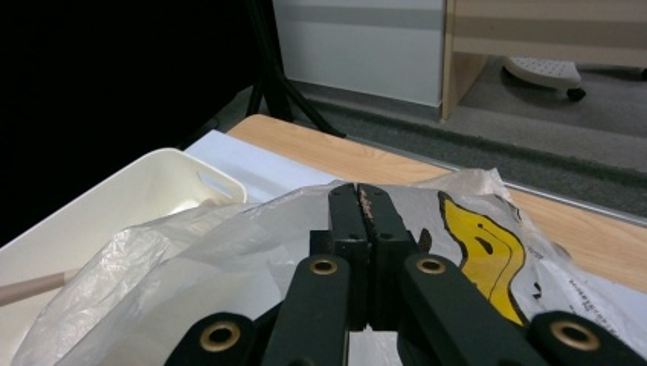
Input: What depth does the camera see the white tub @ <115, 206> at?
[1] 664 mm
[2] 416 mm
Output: 2
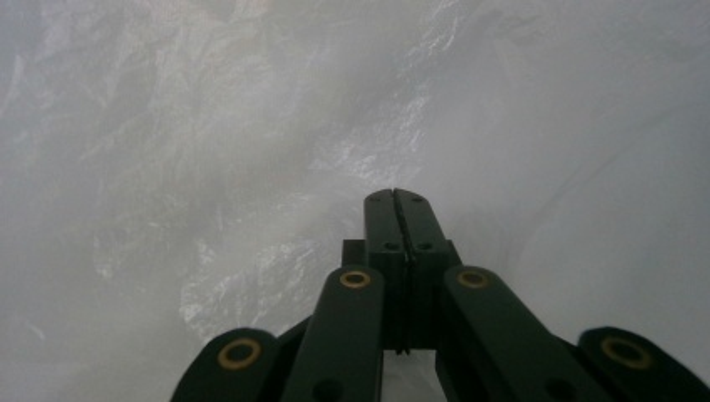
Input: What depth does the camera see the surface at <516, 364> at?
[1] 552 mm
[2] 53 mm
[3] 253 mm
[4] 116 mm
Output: 2
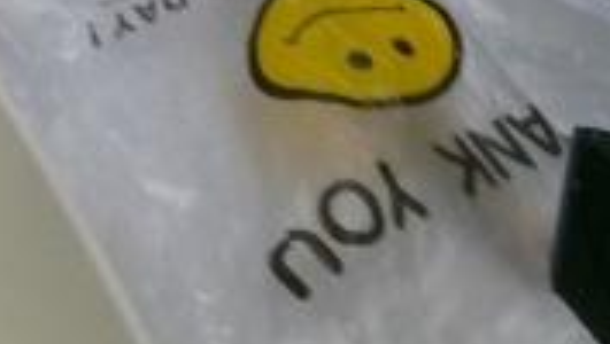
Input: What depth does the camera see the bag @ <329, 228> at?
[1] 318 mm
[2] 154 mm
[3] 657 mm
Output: 1
